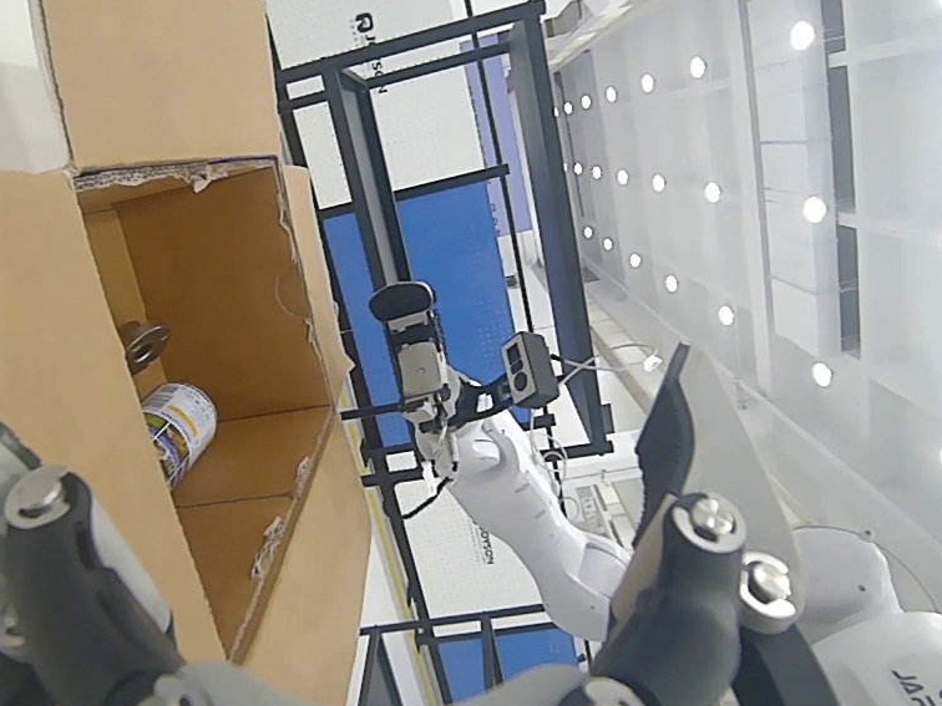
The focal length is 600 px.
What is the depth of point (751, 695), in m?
0.07
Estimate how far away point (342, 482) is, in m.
0.50
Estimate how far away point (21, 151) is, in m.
0.41
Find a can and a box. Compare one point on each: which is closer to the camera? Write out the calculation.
Can: at (180, 417), depth ≈ 44.6 cm
Box: at (175, 217), depth ≈ 51.8 cm
Compare the depths: 44.6 < 51.8
Closer: can
